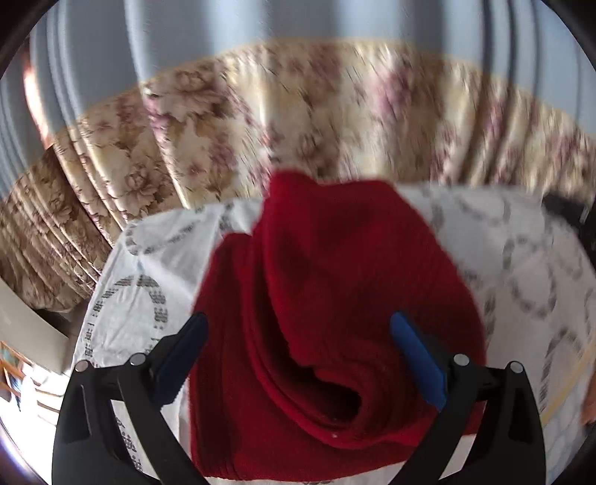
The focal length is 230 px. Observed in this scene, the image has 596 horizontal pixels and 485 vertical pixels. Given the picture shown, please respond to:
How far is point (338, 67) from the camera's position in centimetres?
36.7

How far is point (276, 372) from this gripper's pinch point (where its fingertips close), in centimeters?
4.7

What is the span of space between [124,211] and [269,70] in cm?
49.5

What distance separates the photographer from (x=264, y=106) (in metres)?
0.359

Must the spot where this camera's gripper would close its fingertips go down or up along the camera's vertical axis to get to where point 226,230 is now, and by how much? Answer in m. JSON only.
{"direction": "up", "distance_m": 0.056}

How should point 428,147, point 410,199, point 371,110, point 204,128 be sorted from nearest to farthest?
point 410,199 < point 371,110 < point 204,128 < point 428,147

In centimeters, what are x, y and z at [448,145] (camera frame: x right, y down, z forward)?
(35.1, -23.3, 41.6)

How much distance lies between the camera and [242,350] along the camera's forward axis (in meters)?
0.154

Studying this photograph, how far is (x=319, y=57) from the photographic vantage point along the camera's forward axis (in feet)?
1.141

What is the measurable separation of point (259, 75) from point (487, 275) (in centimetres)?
47.1

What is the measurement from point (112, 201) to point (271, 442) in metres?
0.685

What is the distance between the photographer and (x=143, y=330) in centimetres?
22.1

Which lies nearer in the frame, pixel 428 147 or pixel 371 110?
pixel 371 110

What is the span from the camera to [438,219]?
303mm

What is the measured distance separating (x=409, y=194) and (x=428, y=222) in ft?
0.225

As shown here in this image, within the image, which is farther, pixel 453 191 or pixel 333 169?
pixel 333 169

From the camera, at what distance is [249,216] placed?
0.340 metres

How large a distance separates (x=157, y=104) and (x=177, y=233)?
29.1 centimetres

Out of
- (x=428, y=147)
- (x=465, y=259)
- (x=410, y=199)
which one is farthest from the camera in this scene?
(x=428, y=147)

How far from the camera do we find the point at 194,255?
29.4 cm

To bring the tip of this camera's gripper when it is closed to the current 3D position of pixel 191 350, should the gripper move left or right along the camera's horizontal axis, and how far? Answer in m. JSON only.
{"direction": "left", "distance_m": 0.048}

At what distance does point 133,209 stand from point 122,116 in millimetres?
252

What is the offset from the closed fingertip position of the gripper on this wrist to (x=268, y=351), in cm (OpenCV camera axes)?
(-2.0, 3.5, 0.7)

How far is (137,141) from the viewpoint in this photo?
0.444 meters

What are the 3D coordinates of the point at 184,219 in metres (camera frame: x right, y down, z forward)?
(-0.192, -0.043, 0.352)

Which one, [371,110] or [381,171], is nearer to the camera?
[371,110]

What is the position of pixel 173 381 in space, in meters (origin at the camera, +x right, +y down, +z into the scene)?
(-0.049, 0.053, 0.068)
